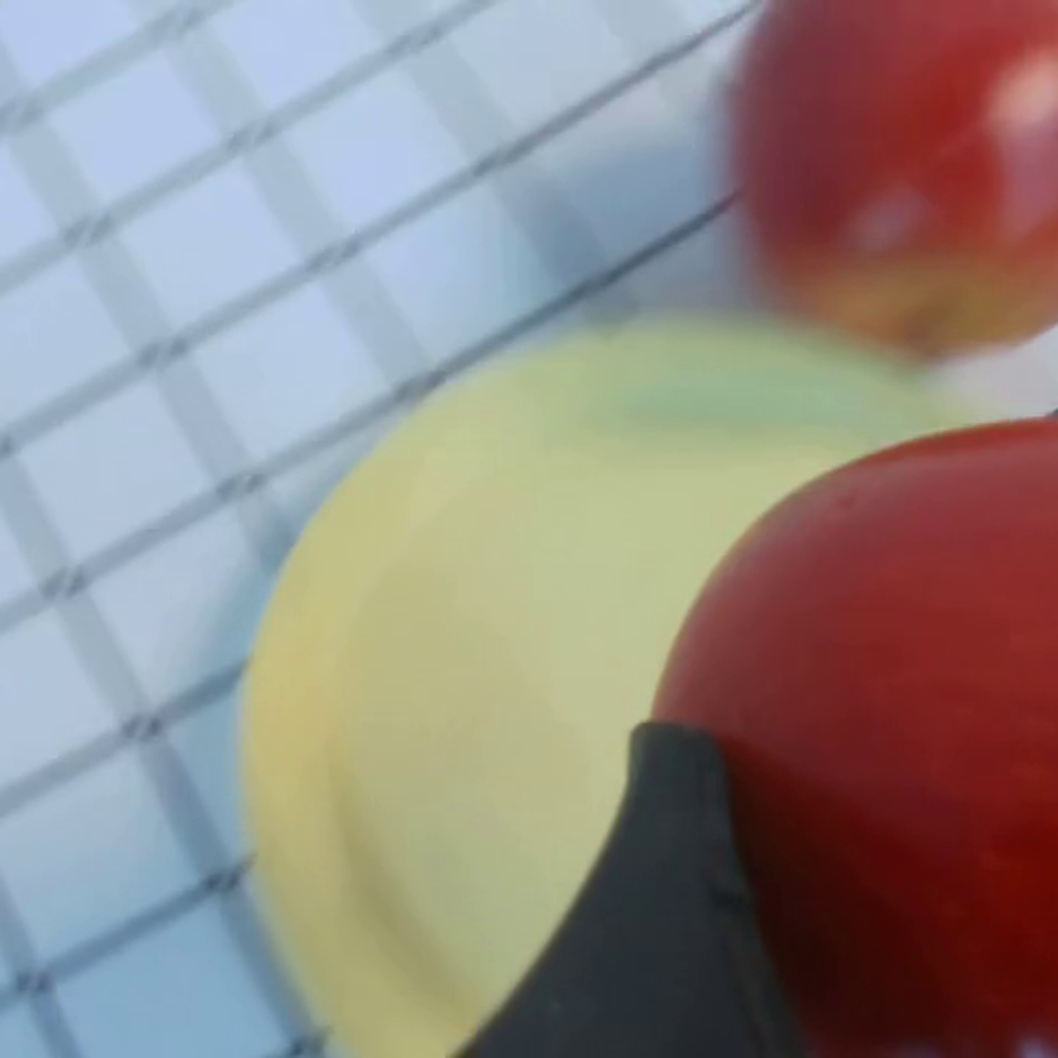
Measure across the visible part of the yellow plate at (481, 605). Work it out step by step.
Real size ~ 15.7 cm
Edge pixels: (276, 926), (751, 326)
Apparent size = sqrt((751 - 276)**2 + (926 - 326)**2) = 765 px
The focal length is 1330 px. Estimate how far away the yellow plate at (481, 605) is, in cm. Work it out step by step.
Depth = focal length * real size / apparent size = 1330 * 15.7 / 765 = 27.3 cm
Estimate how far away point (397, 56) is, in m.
0.329
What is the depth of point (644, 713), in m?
0.280
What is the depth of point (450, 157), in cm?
32.1
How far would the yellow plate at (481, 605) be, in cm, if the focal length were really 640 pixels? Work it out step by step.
Depth = focal length * real size / apparent size = 640 * 15.7 / 765 = 13.1 cm
